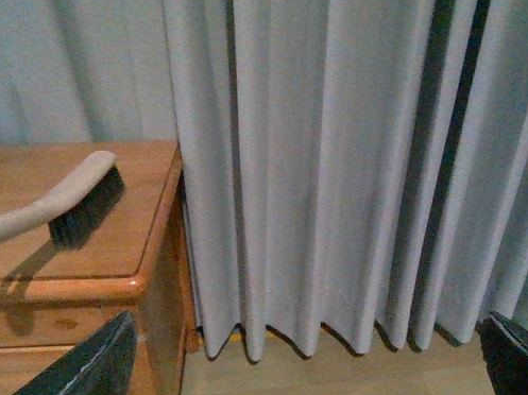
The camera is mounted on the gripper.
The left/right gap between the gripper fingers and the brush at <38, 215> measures 9 inches left.
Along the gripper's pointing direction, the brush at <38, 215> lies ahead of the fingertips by 10 inches.
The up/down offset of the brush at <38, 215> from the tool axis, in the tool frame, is 4 inches down.
